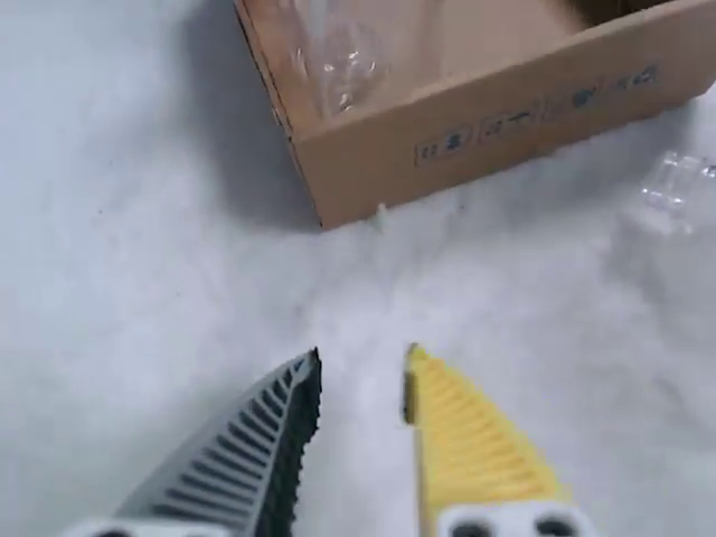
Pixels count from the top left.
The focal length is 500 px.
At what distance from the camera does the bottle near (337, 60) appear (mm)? ~206 millimetres
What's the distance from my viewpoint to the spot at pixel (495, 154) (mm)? ~177 millimetres
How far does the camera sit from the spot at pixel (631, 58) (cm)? ~15.8 centimetres
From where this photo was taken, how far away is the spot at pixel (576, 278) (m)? ~0.168 metres
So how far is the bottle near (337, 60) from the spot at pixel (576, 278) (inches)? ~4.9 inches
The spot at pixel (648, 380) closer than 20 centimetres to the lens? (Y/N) Y
